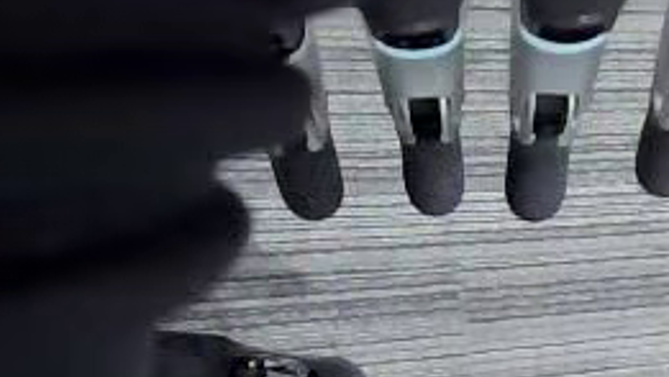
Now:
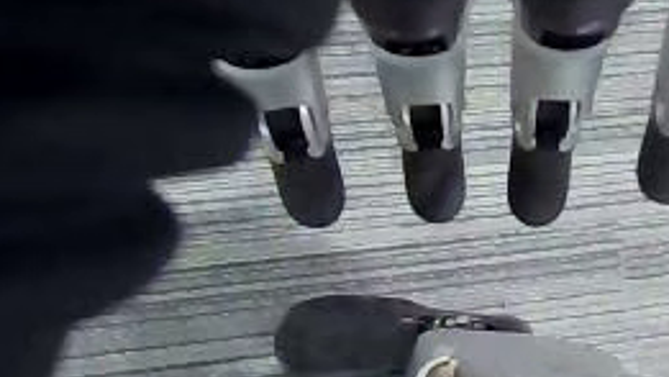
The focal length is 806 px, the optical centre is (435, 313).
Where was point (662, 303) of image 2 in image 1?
[503, 349]
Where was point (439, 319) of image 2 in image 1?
[255, 361]
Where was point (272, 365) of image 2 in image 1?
out of view
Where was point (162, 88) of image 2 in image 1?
on the gripper
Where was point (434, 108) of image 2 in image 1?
on the gripper
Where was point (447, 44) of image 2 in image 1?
on the gripper
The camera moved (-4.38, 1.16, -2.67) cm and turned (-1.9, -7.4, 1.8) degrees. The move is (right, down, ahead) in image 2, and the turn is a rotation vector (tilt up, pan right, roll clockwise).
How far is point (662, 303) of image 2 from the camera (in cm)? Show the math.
In image 1: (503, 349)
Lens distortion: small
With the camera's turn undone = (503, 349) rotated by (1.9, 7.4, -1.8) degrees = (610, 319)
Shift in x = 610 − 662 = -52 px
Pixels from centre = 610 − 435 = 175 px
Depth = (focal length × move right − pixels from centre × move ahead) / shift = (806 × (-4.38) − 175 × (-2.67)) / (-52) = (-3530.28 − (-467.25)) / (-52) = -3063.03 / (-52) = 58.9 cm
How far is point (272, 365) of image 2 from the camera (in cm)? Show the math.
In image 1: out of view, so can't triangulate
Estimated depth ≈ 56.2 cm
